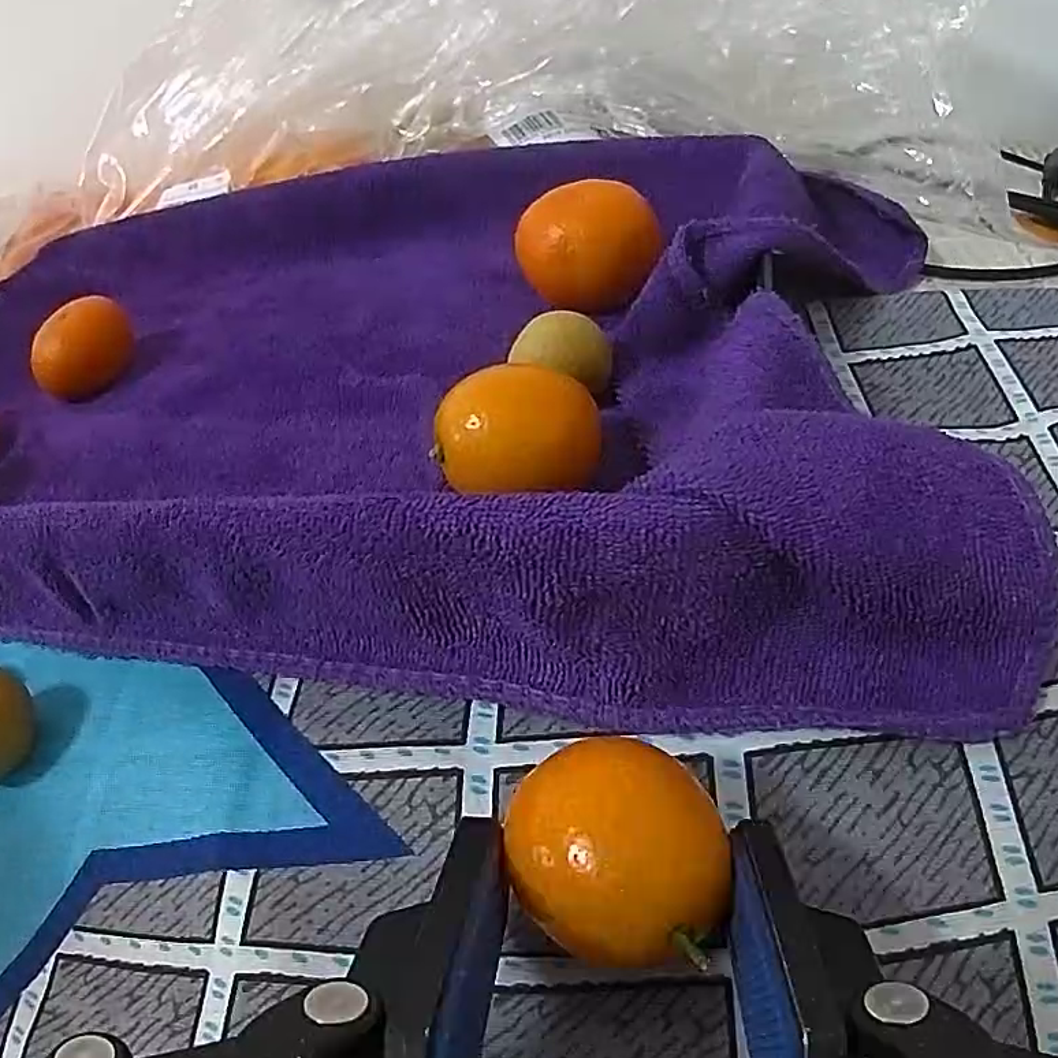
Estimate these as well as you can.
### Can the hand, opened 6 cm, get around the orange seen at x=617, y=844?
Yes.

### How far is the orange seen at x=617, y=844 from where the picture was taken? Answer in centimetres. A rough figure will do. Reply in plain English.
That's 10 cm.

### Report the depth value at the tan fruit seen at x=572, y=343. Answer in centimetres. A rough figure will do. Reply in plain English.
Depth: 19 cm.

